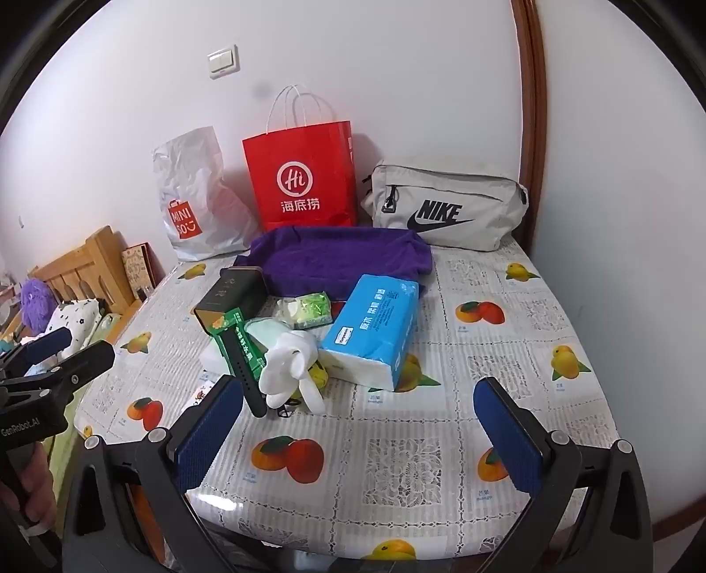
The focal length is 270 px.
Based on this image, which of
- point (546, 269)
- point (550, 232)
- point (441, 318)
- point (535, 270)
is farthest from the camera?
point (546, 269)

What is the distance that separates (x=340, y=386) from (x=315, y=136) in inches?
18.88

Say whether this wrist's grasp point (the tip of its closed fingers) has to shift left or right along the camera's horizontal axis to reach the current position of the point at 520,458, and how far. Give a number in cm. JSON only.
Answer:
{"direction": "right", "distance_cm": 4.9}

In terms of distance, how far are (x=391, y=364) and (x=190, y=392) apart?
0.931 feet

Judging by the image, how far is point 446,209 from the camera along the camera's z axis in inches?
20.57

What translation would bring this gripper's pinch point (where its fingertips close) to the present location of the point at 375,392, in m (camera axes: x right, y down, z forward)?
(0.019, 0.074, 0.183)

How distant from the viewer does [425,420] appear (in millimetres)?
275

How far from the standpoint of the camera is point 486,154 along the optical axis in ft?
1.948

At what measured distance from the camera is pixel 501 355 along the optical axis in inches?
13.09

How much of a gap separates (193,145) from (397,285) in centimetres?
51.4

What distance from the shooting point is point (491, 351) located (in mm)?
341

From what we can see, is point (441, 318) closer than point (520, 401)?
No

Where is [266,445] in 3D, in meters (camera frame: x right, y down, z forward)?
(-0.103, 0.164, 0.261)

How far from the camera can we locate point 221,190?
535 mm

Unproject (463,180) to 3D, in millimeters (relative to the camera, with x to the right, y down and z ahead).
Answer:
(222, -255, 509)

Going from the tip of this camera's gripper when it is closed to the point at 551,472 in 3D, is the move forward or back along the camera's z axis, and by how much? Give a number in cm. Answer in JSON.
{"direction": "back", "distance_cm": 8.1}

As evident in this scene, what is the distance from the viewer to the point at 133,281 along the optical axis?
79.8 cm

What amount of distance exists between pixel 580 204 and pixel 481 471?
1.905 feet

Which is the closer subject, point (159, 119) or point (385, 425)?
point (385, 425)

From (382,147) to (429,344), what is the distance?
0.511 meters

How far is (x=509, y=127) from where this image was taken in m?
0.536

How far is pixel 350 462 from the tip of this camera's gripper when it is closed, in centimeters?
17.5

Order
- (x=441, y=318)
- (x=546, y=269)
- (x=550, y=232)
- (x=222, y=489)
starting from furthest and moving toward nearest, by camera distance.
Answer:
(x=546, y=269)
(x=550, y=232)
(x=441, y=318)
(x=222, y=489)

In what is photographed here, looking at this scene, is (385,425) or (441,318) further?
(441,318)

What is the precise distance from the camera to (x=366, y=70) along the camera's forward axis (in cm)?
48.1

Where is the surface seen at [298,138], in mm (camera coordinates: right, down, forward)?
(-126, -340, 488)

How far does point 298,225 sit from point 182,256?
1.131 feet
